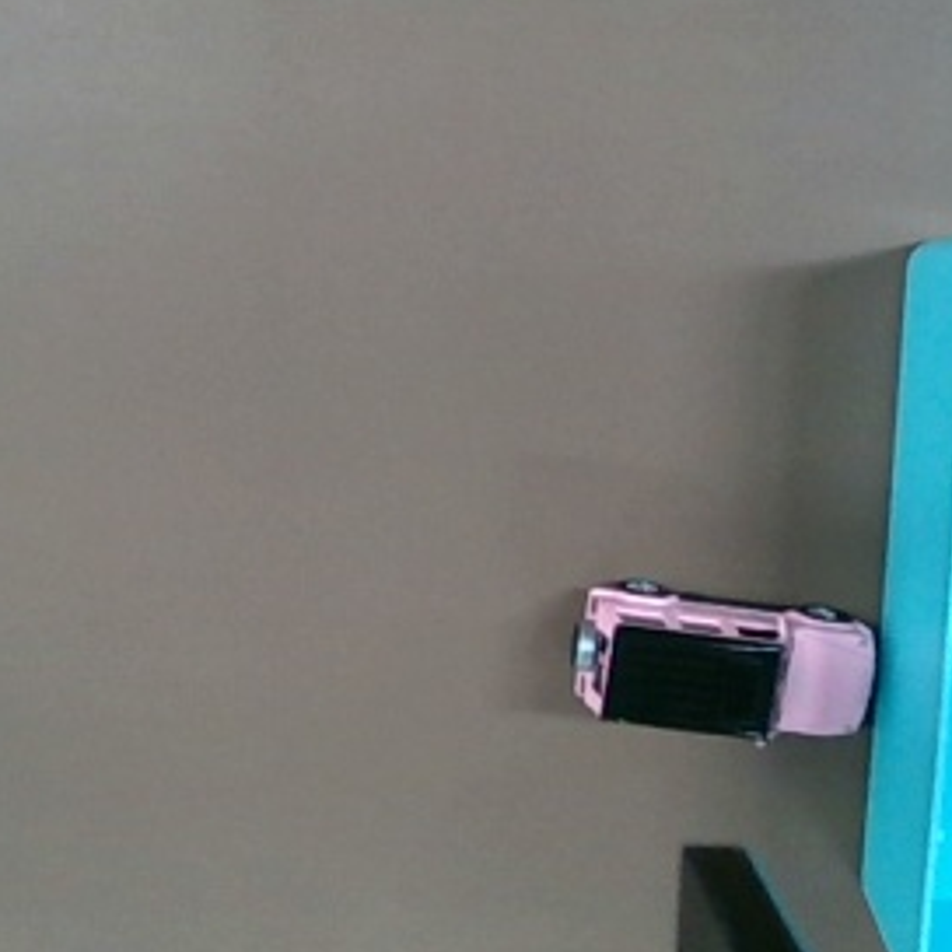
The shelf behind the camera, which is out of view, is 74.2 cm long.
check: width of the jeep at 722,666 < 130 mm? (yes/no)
yes
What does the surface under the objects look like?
A plain, greyish-brown flat surface
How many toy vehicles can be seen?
Just one
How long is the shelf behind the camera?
The shelf behind the camera is 74.2 cm long.
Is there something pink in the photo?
Yes, there is
